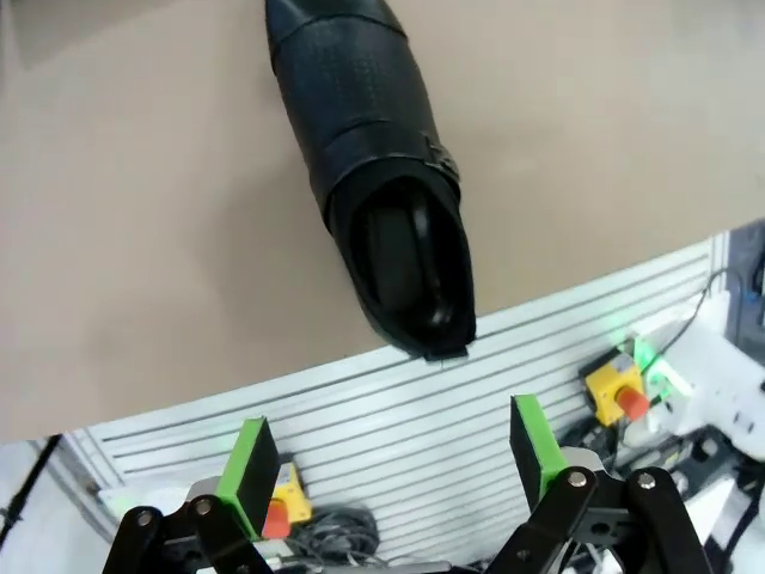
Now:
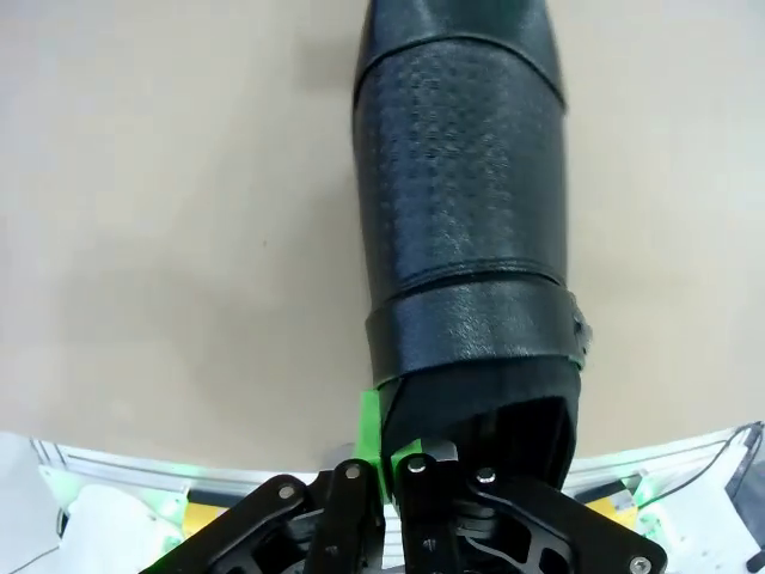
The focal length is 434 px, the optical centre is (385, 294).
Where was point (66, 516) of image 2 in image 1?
hidden
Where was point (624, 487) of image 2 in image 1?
[621, 352]
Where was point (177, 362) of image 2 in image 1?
[203, 296]
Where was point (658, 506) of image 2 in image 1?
[661, 364]
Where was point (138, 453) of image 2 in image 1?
[187, 396]
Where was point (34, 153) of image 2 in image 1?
[63, 175]
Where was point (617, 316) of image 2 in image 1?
[512, 167]
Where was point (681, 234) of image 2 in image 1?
[540, 94]
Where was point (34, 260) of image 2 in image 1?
[77, 255]
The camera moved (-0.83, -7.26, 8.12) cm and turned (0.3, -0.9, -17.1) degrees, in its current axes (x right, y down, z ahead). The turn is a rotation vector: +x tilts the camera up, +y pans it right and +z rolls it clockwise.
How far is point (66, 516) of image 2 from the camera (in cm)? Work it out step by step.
Same point in image 1: hidden, so can't triangulate
Estimated depth ≈ 42.4 cm
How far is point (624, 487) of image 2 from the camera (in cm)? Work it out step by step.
Same point in image 1: (621, 352)
Lens distortion: too large to triangulate
Estimated depth ≈ 48.0 cm
